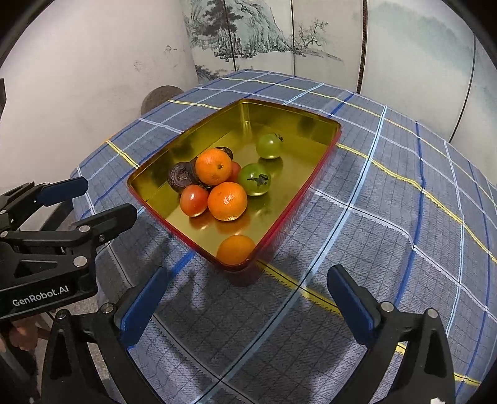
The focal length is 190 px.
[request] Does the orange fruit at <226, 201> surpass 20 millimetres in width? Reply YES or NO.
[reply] YES
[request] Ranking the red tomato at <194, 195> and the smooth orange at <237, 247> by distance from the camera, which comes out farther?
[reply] The red tomato
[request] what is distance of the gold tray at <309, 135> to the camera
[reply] 26.5 centimetres
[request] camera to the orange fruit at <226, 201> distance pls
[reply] 18.0 centimetres
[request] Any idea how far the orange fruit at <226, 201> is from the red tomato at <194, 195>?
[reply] 3.7 centimetres
